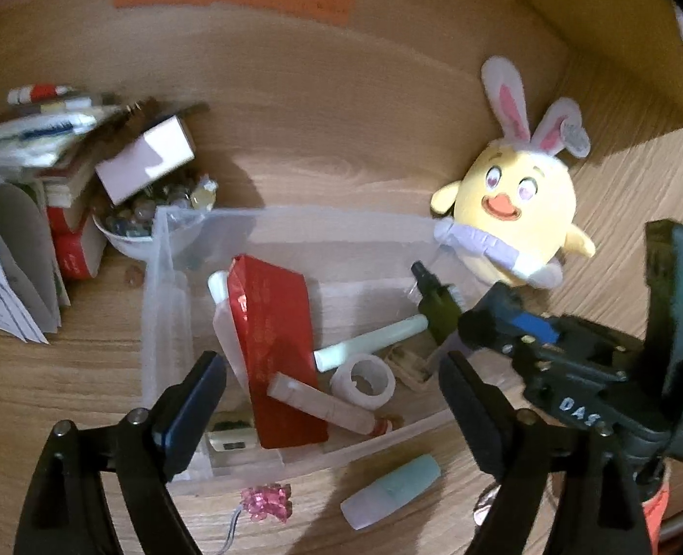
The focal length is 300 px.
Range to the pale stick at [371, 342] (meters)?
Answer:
approximately 0.218 m
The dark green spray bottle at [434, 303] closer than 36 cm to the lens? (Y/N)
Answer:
Y
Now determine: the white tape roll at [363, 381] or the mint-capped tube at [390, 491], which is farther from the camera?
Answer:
the white tape roll
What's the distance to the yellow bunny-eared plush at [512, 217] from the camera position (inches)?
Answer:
approximately 11.1 in
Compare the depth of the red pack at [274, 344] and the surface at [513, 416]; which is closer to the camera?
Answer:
the surface at [513, 416]
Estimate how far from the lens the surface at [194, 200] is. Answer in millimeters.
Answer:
approximately 212 mm
